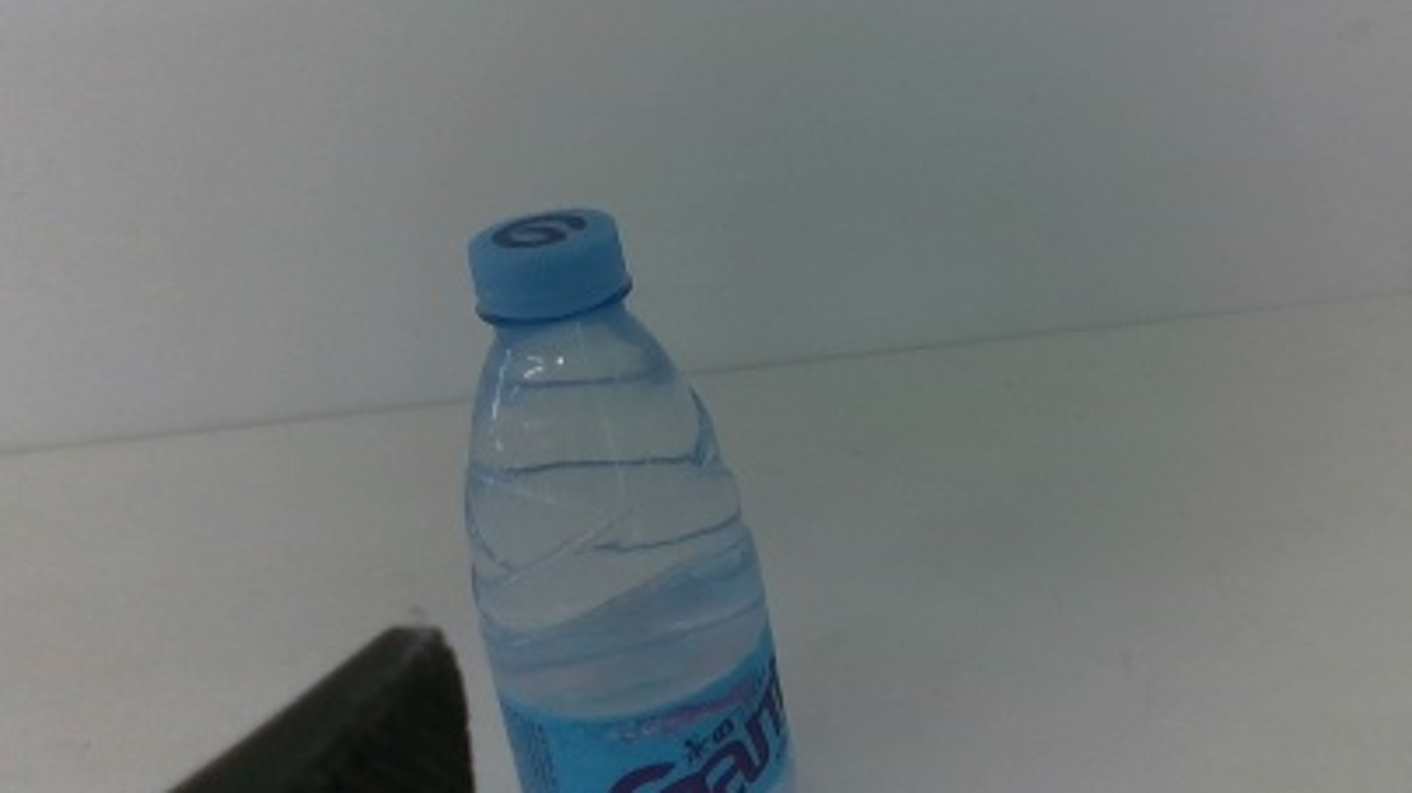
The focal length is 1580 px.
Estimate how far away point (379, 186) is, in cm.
63.7
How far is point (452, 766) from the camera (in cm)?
11.3
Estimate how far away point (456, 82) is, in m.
0.619
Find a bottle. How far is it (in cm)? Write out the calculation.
Location: (613, 553)
Edges: (478, 585), (749, 536)
Size in the image = sqrt((749 - 478)**2 + (585 - 536)**2) = 275 px
Real size ~ 6.2 cm
Depth = focal length * real size / size in the image = 1580 * 6.2 / 275 = 35.6 cm
